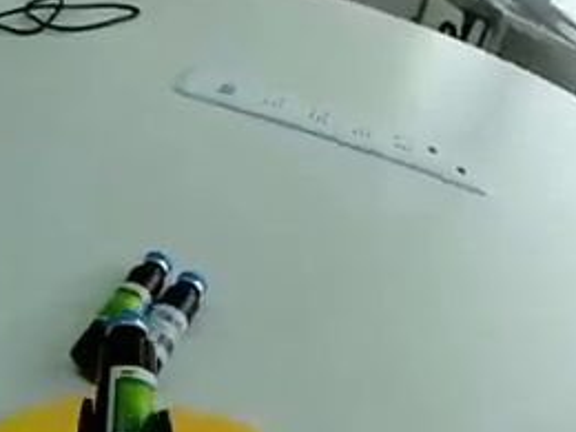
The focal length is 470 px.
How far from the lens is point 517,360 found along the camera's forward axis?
10.33 inches

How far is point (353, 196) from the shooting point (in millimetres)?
339

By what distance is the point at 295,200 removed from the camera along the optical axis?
31.5 centimetres

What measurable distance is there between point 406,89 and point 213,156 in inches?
12.52

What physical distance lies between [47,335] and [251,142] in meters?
0.218

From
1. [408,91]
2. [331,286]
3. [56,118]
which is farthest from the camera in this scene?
[408,91]

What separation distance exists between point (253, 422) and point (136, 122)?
0.780ft

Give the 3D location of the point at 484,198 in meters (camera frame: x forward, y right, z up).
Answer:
(0.398, 0.180, 0.012)

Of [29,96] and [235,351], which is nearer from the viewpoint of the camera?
[235,351]

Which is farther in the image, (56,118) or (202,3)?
(202,3)

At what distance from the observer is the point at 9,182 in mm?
245

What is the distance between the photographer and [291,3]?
29.02 inches

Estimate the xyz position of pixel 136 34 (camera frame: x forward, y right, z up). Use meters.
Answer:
(0.465, -0.159, 0.201)

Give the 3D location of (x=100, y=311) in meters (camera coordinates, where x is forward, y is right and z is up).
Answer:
(0.187, -0.079, -0.043)

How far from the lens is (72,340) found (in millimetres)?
187

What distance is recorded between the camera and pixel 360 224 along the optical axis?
31.5cm

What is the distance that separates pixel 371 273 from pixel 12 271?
0.664ft

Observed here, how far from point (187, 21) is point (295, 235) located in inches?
14.83

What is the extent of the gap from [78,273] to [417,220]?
0.237 m

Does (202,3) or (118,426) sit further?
(202,3)

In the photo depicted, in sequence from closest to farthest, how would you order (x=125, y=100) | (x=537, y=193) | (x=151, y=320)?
(x=151, y=320)
(x=125, y=100)
(x=537, y=193)

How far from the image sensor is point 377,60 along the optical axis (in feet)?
1.972

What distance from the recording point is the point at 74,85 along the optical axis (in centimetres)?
35.0
